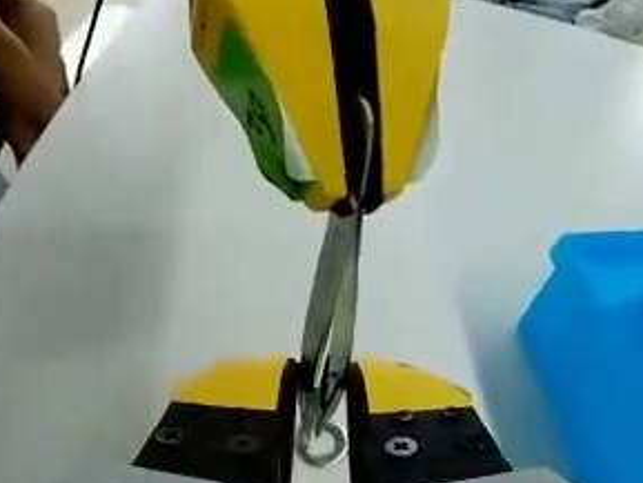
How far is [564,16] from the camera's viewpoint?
5.768 feet

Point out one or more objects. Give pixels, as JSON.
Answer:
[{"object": "small washer", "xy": [319, 444]}]

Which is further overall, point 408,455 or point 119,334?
point 119,334

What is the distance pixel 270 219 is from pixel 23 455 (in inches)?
6.19

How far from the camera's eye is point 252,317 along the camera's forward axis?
191 millimetres

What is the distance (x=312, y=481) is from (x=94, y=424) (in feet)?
0.252

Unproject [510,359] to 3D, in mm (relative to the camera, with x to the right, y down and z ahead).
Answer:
(82, 55, 194)

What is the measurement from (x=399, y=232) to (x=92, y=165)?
16.8 centimetres

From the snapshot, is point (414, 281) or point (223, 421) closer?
point (223, 421)

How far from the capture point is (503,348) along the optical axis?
0.646 ft

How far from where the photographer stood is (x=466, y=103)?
1.171ft

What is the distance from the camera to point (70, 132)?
250 millimetres

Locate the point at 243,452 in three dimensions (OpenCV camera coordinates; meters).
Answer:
(-0.014, 0.038, 0.077)

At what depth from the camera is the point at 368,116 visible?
3.00 inches

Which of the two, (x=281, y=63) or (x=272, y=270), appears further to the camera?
(x=272, y=270)

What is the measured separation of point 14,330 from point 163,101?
7.26 inches

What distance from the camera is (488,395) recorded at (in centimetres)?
18.0

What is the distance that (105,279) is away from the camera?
7.39 inches
